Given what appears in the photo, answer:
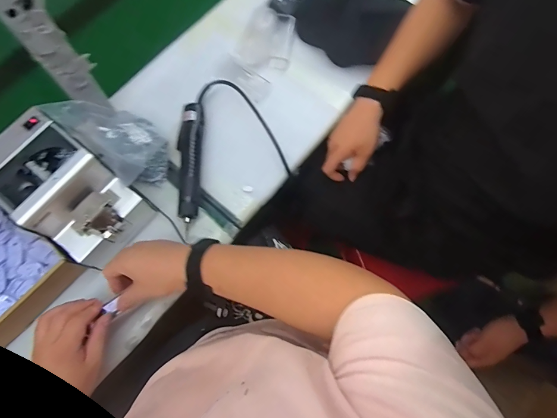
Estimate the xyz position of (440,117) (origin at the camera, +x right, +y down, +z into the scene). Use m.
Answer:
(0.276, -0.157, 0.616)

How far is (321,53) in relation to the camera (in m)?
0.681

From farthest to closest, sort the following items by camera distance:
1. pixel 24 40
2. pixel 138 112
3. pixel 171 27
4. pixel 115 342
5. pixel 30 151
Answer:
pixel 171 27
pixel 138 112
pixel 115 342
pixel 30 151
pixel 24 40

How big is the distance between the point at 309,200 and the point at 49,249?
44.0cm

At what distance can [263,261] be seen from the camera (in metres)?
0.426

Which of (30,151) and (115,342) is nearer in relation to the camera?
(30,151)

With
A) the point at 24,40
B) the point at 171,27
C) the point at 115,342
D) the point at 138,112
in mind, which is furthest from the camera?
the point at 171,27

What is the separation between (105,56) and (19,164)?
0.462m

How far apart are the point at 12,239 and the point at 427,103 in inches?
27.88

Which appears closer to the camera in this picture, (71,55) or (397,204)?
(71,55)

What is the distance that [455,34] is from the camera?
1.880 feet

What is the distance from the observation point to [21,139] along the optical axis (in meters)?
0.445

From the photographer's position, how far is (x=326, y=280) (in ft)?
1.361

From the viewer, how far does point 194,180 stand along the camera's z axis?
1.855 feet

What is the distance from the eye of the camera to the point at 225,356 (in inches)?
16.43

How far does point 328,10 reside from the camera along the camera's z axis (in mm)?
671

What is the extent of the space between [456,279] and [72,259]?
2.085ft

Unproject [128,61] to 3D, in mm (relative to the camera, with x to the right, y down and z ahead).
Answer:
(-380, -375, 879)

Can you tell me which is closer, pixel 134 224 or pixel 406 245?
pixel 134 224

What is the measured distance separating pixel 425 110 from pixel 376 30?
0.603 feet

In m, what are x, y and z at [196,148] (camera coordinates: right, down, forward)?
(-0.138, -0.101, 0.585)

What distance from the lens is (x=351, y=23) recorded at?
0.669 metres

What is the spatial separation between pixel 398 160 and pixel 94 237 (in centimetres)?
51.8
